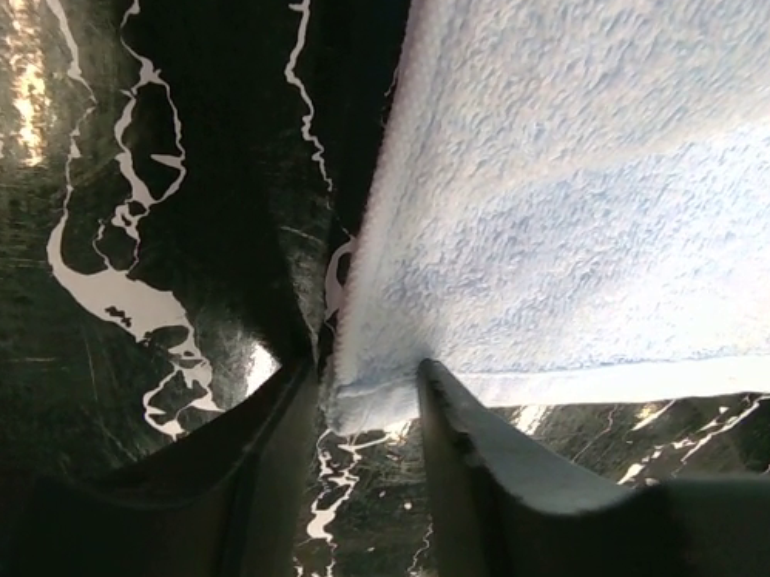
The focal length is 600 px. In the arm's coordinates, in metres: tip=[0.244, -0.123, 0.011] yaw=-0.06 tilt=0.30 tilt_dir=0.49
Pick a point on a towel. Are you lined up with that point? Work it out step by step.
Towel: at (614, 150)
Where the gripper would land: (358, 363)
Gap right in the image ≈ 0.054 m
Gap up in the image ≈ 0.054 m
Image right, in the arm's axes = (cos(yaw), sin(yaw)) = (cos(-0.06), sin(-0.06)) = (0.998, -0.060)
Image up, in the arm's axes = (-sin(yaw), cos(yaw)) = (0.060, 0.998)
Move = gap right × image right + gap up × image up = 0.054 × (0.998, -0.060) + 0.054 × (0.060, 0.998) = (0.057, 0.051) m
Target = tip + move = (0.244, -0.123) + (0.057, 0.051) = (0.301, -0.072) m
Distance to move = √(0.057² + 0.051²) = 0.076 m
Lined up (within 0.02 m)? 0.076 ≥ 0.02, so no
